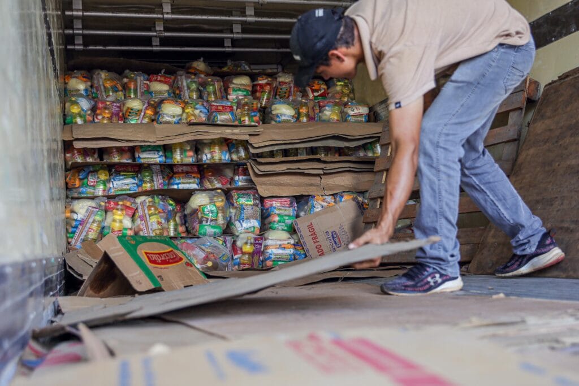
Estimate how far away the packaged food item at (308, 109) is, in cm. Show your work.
Endpoints: (307, 99), (307, 122)
Physical size ≈ 19.8 cm
Apparent size = 122 − 99 = 23 px
Focal length ≈ 540 px
Distance from the camera = focal length × physical size / apparent size = 540 × 19.8 / 23 = 464.9 cm
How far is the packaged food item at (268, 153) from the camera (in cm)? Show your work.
Endpoints: (255, 155), (284, 153)
Physical size ≈ 23.0 cm
Apparent size = √((284 − 255)² + (155 − 153)²) = 29 px
Distance from the camera = focal length × physical size / apparent size = 540 × 23.0 / 29 = 428.3 cm
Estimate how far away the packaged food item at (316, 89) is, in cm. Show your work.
Endpoints: (305, 89), (328, 89)
Physical size ≈ 20.7 cm
Apparent size = 328 − 305 = 23 px
Distance from the camera = focal length × physical size / apparent size = 540 × 20.7 / 23 = 486.0 cm
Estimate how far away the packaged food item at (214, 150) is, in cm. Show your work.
Endpoints: (197, 152), (229, 152)
Physical size ≈ 25.7 cm
Apparent size = 229 − 197 = 32 px
Distance from the camera = focal length × physical size / apparent size = 540 × 25.7 / 32 = 433.7 cm
